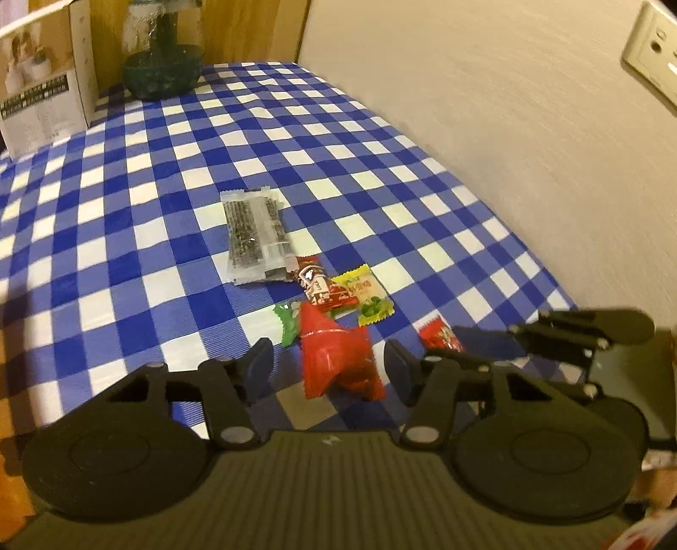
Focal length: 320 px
The point at (585, 249) from the point at (298, 134), distance in inches?
About 14.0 in, straight-line.
The point at (538, 347) from the point at (224, 141), distance in inches?
About 14.3 in, straight-line.
The point at (466, 160) from the point at (122, 93), distance in inches?
About 20.2 in, straight-line.
For this image, determine the depth of the point at (585, 249). Measure in inches.
Looks like 10.0 in.
How much distance separates the camera from the point at (209, 127) in inches?
The camera is 12.9 in from the point at (209, 127).
